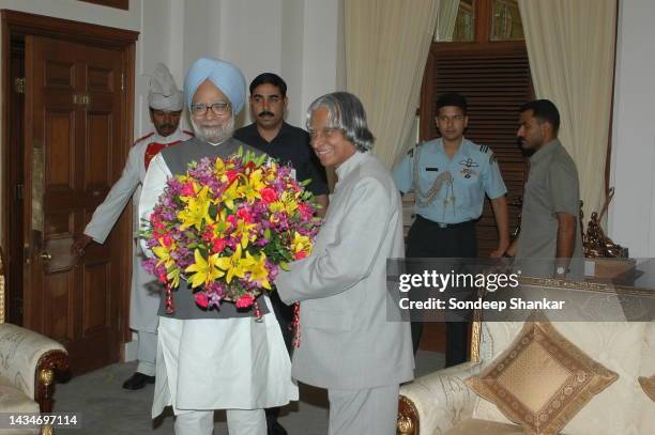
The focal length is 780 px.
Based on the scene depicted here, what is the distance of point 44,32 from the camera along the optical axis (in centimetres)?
439

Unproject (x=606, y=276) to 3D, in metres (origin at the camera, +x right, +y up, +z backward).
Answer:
(1.54, -0.33, -4.32)

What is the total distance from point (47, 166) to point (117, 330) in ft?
4.12

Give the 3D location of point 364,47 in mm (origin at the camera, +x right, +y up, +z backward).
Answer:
(255, 1177, -5410)

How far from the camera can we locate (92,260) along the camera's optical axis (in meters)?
4.91

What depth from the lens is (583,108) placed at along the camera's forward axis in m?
4.75

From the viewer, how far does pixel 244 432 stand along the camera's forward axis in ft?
8.76

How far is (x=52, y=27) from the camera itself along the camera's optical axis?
440 cm

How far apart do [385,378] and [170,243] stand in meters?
0.81

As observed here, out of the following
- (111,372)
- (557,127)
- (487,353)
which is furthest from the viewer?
(111,372)

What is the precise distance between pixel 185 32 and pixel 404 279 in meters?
2.97

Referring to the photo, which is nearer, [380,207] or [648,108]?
[380,207]

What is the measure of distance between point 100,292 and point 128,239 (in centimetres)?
39

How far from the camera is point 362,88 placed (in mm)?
5426

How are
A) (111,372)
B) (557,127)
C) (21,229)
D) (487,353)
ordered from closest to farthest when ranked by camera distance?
(487,353), (557,127), (111,372), (21,229)

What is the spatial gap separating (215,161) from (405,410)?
1.09 m

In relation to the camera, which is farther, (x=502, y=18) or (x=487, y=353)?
(x=502, y=18)

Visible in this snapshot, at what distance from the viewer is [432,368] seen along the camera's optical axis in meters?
5.19

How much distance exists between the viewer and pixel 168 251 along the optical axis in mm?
2359

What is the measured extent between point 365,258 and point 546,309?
937 millimetres

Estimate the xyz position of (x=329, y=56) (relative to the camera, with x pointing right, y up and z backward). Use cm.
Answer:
(1, 113, -549)

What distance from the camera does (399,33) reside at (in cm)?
531

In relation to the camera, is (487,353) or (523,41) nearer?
(487,353)
